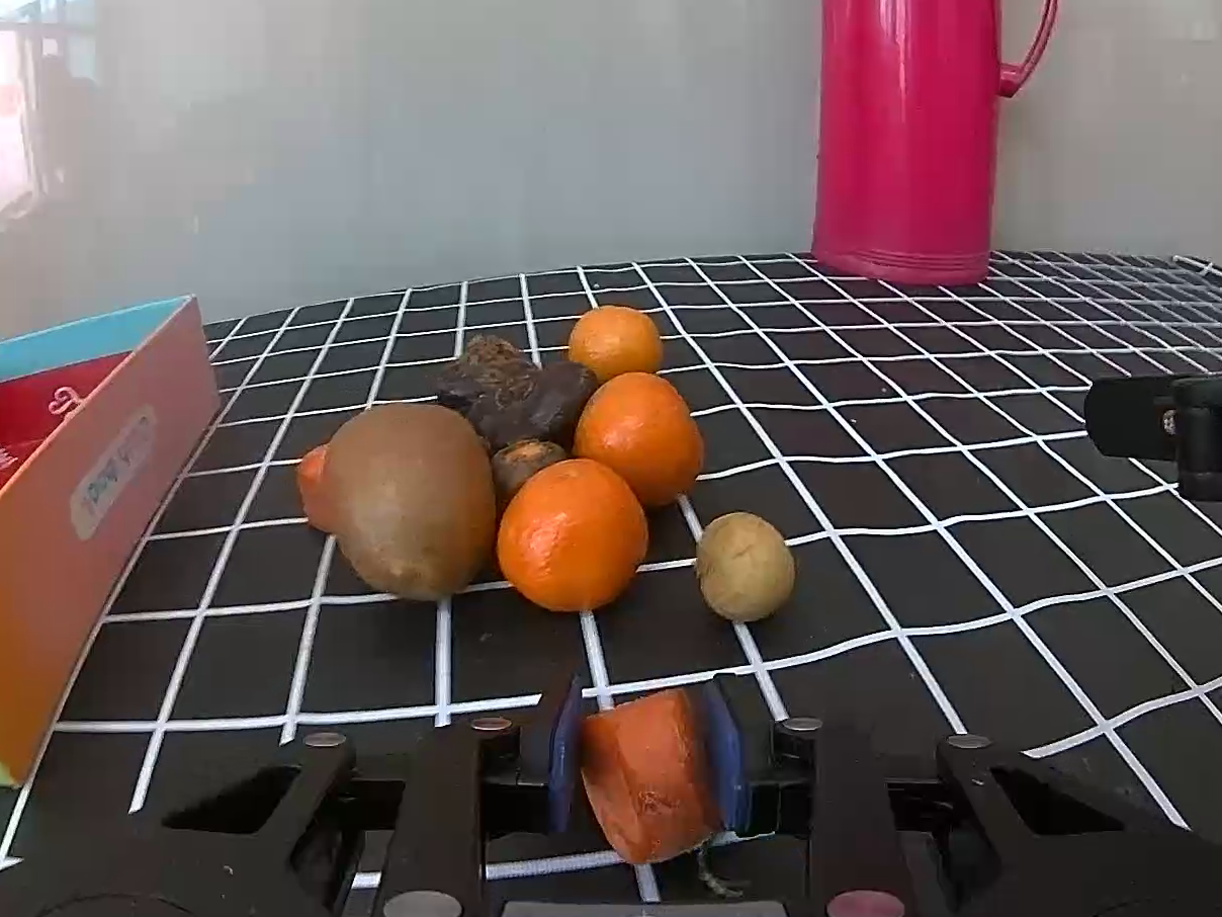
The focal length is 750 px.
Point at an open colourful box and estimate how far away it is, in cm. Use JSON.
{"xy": [29, 511], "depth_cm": 15.9}
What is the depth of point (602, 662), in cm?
19.0
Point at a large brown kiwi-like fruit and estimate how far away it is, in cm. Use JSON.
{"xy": [416, 501], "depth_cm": 18.9}
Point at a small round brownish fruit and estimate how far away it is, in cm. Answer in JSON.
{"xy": [745, 567], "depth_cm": 18.9}
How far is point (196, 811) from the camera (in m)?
0.073
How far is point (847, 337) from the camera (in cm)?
38.9
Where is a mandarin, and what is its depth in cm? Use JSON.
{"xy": [573, 533], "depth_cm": 19.0}
